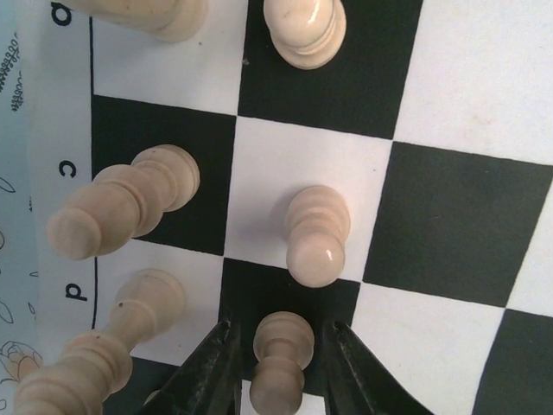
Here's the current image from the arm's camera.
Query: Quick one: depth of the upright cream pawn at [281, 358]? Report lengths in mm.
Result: Roughly 85 mm.
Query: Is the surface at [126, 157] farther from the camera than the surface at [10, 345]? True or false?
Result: False.
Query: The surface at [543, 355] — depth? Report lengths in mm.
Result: Roughly 98 mm.
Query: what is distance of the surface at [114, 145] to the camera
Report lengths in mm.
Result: Roughly 95 mm.
